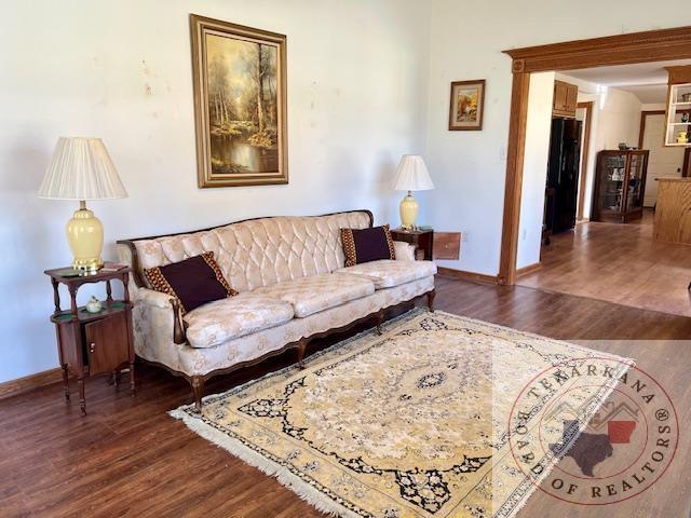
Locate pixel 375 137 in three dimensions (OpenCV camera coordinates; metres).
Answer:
(0.31, -1.26, 5.25)

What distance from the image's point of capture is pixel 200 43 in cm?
356

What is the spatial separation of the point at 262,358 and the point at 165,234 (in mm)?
1173

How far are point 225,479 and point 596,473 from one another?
1648 millimetres

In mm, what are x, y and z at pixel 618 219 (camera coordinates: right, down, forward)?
(5352, -774, 9961)

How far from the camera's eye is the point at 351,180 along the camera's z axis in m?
5.07

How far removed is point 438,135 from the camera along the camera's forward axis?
19.1 ft

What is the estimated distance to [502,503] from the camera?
2.05 metres

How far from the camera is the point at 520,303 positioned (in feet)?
15.8

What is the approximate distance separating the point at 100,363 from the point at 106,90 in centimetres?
167

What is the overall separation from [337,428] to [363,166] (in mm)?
3167

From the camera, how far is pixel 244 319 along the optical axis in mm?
2906

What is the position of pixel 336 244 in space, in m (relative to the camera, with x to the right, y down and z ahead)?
(-0.08, -0.13, 4.39)

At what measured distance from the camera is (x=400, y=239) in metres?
4.91

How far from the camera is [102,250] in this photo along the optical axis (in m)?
3.16

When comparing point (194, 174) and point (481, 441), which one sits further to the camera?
point (194, 174)

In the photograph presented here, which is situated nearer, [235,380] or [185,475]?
[185,475]

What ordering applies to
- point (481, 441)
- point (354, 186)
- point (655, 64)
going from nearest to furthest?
point (481, 441) < point (354, 186) < point (655, 64)

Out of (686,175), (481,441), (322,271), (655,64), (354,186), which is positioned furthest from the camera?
(686,175)

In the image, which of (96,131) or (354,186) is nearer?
(96,131)

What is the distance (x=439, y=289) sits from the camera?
5316 mm

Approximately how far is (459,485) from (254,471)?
0.90 meters

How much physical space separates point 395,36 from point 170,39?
2.63 m
